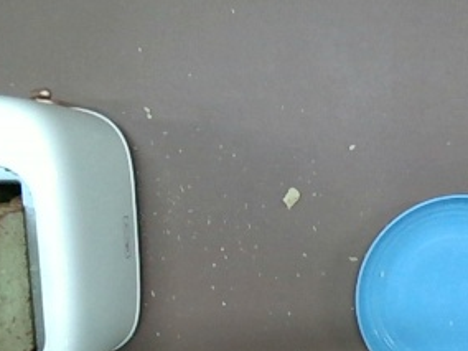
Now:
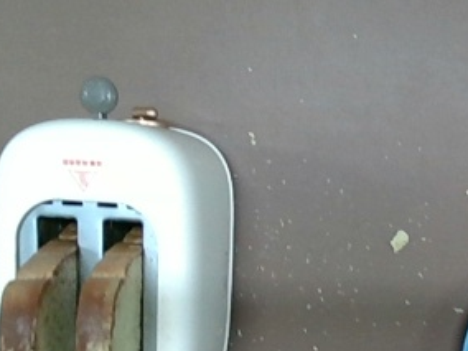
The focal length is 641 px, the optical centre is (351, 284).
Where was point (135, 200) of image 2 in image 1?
[11, 162]
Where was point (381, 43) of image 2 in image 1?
[257, 16]
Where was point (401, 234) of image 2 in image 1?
[292, 191]
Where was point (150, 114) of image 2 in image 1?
[44, 94]
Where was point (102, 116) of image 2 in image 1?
out of view
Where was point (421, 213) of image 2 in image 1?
[309, 170]
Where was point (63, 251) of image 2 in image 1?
out of view
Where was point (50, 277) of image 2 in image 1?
out of view
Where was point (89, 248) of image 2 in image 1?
out of view
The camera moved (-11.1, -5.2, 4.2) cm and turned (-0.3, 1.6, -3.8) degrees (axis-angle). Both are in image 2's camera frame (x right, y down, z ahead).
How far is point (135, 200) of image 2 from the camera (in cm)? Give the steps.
Same point in image 1: (11, 162)
Lens distortion: small
Corrected for the turn = (11, 162) rotated by (0.3, -1.6, 3.8) degrees = (-4, 133)
Parallax in x = -4 − 135 = -139 px
Pixels from centre = -4 − 351 = -355 px
Depth = (focal length × move right − pixels from centre × move ahead) ÷ parallax = (641 × (-11.1) − (-355) × 4.2) ÷ (-139) = (-7115.1 − (-1491)) ÷ (-139) = -5624.1 ÷ (-139) = 40.5 cm
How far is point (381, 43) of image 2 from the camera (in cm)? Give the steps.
Same point in image 1: (257, 16)
Lens distortion: small
Corrected for the turn = (257, 16) rotated by (0.3, -1.6, 3.8) degrees = (257, 5)
Parallax in x = 257 − 381 = -124 px
Pixels from centre = 257 − 351 = -94 px
Depth = (focal length × move right − pixels from centre × move ahead) ÷ parallax = (641 × (-11.1) − (-94) × 4.2) ÷ (-124) = (-7115.1 − (-394.8)) ÷ (-124) = -6720.3 ÷ (-124) = 54.2 cm
